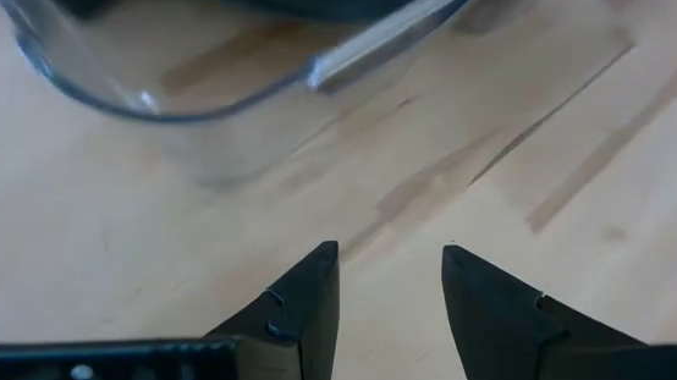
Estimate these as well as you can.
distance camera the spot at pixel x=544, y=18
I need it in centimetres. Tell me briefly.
The camera is 24.2 cm from the spot at pixel x=544, y=18.
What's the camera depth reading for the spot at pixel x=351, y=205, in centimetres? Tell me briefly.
About 19.2 cm from the camera.
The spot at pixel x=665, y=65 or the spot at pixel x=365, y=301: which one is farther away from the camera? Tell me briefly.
Looks like the spot at pixel x=665, y=65.
